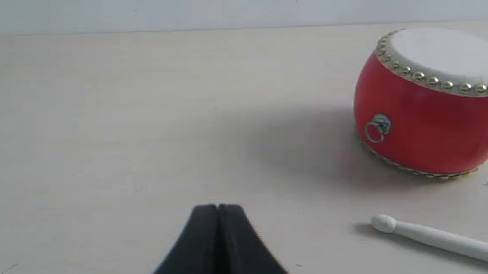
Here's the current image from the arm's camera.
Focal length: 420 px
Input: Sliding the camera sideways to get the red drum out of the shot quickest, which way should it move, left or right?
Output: left
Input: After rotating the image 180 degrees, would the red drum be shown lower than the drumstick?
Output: yes
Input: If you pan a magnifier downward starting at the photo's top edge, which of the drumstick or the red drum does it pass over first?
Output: the red drum
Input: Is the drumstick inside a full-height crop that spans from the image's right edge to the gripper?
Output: yes
